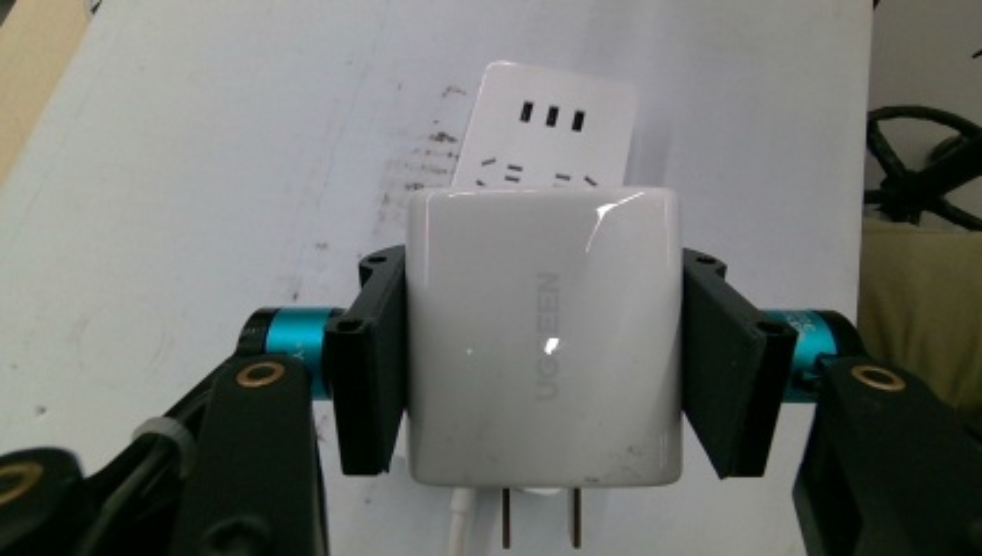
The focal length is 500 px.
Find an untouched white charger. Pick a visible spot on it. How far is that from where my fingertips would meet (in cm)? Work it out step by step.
Where the fingertips would meet: at (534, 311), depth ≈ 11.4 cm
Untouched white charger: at (543, 267), depth ≈ 8.8 cm
Ahead = object depth - fingertip depth = 8.8 - 11.4 = -2.6 cm
Right of the fingertips ≈ -0.1 cm
Down from the fingertips ≈ -0.9 cm
Straight-line distance = √(ahead² + right² + down²) = √((-2.6)² + (-0.1)² + (-0.9)²) = 2.8 cm
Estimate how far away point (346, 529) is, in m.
0.24
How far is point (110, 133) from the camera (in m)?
0.32
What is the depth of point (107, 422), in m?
0.27
